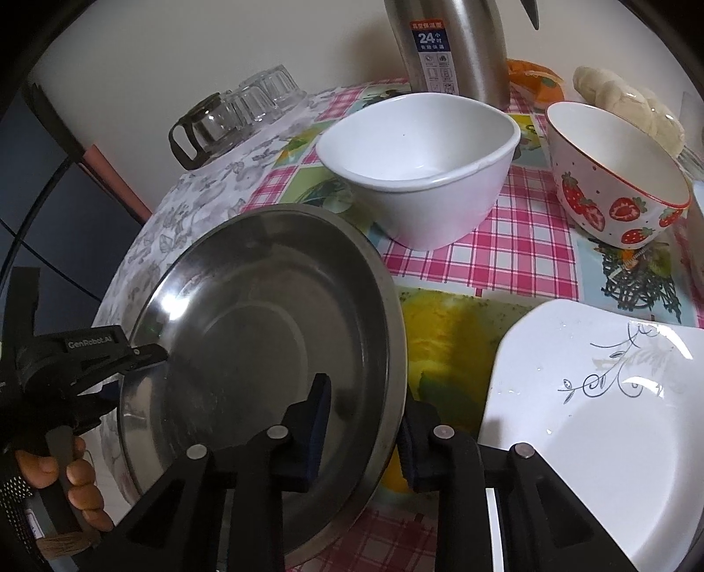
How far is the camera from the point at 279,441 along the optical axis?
71 mm

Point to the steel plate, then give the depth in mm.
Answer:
(264, 351), 161 mm

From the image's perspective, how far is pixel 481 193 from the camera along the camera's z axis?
114 mm

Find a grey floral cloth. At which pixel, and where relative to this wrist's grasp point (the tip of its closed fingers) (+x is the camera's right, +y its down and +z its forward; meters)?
(176, 229), offset (-0.250, -0.149, 0.172)

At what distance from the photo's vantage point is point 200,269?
192 mm

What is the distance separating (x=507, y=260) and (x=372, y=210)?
0.082 m

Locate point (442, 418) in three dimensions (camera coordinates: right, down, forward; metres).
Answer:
(0.039, 0.050, 0.113)

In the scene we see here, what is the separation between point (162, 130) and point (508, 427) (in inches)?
41.25

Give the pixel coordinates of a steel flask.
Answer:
[448, 44]

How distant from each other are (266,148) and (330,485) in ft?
1.297

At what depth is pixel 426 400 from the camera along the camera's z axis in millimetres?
120

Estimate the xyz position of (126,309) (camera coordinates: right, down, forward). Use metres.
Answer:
(-0.311, -0.001, 0.266)

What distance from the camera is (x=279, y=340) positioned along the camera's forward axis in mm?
161

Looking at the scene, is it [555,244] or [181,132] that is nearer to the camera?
[555,244]

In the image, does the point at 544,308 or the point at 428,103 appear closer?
the point at 544,308

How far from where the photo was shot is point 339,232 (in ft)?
0.460

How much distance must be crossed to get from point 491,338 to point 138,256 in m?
0.479

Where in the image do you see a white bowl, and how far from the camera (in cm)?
(417, 163), 18.6 cm

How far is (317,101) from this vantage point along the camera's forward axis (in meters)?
0.367

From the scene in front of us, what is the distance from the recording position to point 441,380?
0.121m

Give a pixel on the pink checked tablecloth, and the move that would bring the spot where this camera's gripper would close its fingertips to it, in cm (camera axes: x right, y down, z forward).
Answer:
(518, 255), offset (9.4, -6.9, 0.6)

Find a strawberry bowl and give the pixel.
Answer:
[617, 185]

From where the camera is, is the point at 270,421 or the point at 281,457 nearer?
the point at 281,457
